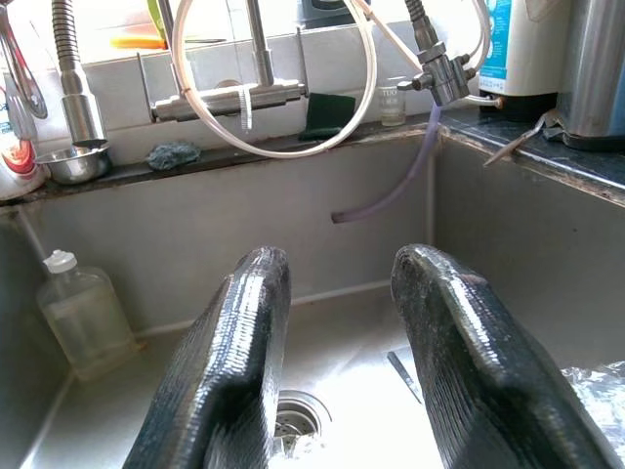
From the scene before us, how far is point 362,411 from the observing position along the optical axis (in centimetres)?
40.4

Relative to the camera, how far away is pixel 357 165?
0.51m

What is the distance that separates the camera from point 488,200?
1.342 feet

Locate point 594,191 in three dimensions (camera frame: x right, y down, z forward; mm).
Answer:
(204, -31, 282)

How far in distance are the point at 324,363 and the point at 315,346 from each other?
0.107 ft

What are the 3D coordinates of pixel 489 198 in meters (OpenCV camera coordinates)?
(0.183, -0.036, 0.407)

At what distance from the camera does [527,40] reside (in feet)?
1.29

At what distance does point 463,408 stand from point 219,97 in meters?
0.46

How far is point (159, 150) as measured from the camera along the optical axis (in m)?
0.47

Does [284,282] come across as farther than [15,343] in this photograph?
No

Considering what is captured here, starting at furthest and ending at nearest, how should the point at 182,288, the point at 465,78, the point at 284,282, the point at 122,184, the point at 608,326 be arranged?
the point at 182,288
the point at 122,184
the point at 465,78
the point at 608,326
the point at 284,282

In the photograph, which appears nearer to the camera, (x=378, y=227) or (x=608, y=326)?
(x=608, y=326)

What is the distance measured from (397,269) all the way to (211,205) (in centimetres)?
42.9

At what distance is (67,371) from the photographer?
0.47 metres

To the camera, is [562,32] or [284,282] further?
[562,32]

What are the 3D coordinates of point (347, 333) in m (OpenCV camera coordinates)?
(0.040, 0.131, 0.505)

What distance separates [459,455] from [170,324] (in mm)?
552

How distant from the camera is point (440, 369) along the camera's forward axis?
0.07 meters

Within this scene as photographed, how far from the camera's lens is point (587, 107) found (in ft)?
1.08

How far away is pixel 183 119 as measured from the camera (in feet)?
1.52

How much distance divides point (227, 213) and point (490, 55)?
1.239 ft

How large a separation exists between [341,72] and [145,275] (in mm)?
376

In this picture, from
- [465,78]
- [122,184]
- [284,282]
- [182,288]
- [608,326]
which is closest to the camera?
[284,282]
